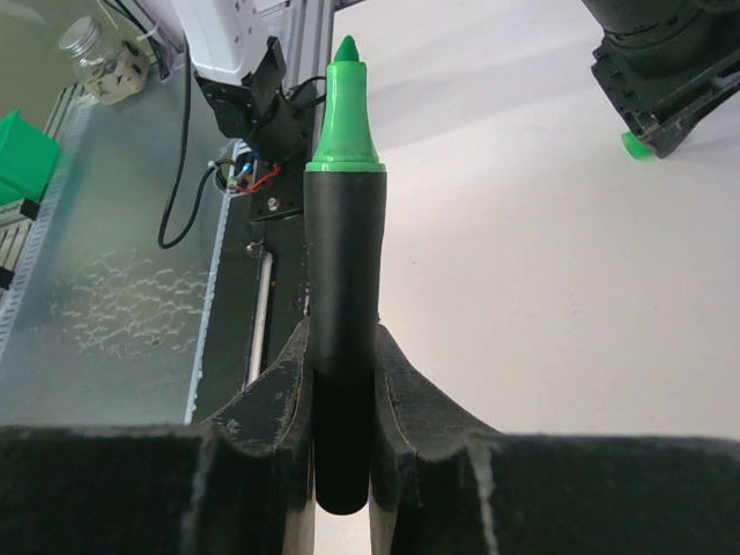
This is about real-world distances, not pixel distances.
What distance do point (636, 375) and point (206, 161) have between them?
0.552m

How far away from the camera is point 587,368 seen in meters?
0.370

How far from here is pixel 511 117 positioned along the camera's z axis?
49.9 cm

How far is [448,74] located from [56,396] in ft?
1.922

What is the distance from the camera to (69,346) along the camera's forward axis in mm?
597

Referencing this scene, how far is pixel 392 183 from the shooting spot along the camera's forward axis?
519 mm

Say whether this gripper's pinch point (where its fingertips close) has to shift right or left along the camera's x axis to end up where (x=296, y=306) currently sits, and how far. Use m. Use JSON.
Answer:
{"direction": "left", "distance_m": 0.066}

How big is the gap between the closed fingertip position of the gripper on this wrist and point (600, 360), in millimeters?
285

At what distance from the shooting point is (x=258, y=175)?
0.587 m

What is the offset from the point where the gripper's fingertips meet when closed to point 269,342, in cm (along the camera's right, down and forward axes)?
(-9.1, 4.7, 33.8)

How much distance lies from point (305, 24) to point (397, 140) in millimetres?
296

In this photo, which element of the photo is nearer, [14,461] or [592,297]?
[14,461]

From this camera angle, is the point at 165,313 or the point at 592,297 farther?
the point at 165,313

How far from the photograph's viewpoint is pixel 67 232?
28.00 inches

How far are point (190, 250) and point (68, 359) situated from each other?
20.0 cm

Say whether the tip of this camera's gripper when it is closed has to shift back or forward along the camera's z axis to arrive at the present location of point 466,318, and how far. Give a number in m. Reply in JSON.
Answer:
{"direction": "forward", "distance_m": 0.274}

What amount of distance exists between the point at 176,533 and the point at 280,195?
546mm

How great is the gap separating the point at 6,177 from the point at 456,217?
0.702 meters

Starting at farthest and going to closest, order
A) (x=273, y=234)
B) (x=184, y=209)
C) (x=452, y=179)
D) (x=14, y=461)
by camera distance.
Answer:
(x=184, y=209), (x=273, y=234), (x=452, y=179), (x=14, y=461)

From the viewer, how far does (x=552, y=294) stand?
1.328ft

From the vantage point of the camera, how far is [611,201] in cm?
42.0

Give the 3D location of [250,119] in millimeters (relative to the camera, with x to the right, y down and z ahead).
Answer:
(-123, -161, 504)

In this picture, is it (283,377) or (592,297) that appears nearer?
(283,377)

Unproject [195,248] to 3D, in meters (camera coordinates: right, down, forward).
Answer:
(-0.208, -0.035, 0.587)

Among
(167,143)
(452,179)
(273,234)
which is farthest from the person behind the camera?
(167,143)

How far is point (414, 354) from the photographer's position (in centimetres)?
42.6

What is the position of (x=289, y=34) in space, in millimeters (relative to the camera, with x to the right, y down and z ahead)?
(-117, -352, 714)
